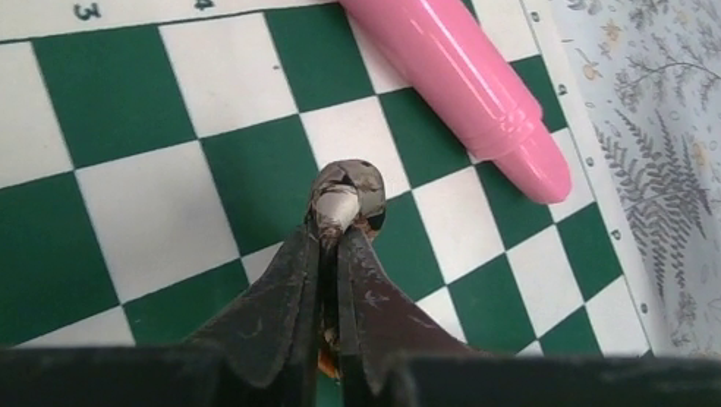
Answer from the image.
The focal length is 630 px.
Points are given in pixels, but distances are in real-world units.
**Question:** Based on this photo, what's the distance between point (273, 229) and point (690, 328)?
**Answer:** Just about 0.250 m.

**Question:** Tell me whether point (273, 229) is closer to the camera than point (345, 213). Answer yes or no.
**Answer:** no

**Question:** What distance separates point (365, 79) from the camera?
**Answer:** 0.229 m, roughly.

